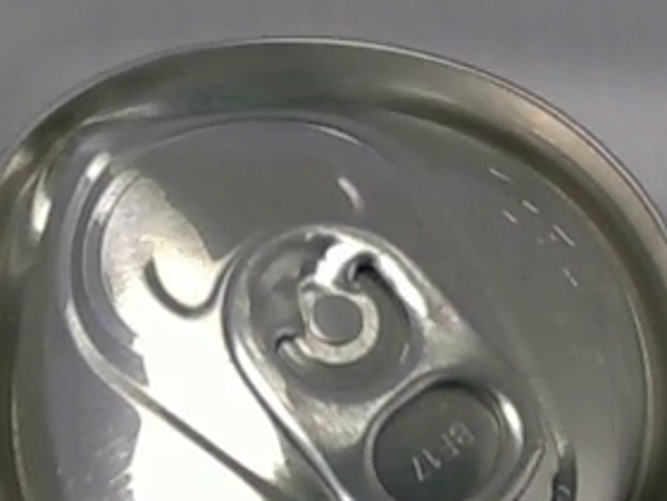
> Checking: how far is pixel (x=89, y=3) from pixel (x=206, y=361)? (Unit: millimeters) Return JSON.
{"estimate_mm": 221}
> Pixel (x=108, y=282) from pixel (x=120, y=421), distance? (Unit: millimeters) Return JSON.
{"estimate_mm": 14}
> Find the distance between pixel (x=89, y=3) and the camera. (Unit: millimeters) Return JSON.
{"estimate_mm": 284}
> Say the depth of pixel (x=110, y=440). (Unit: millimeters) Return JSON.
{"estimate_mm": 87}
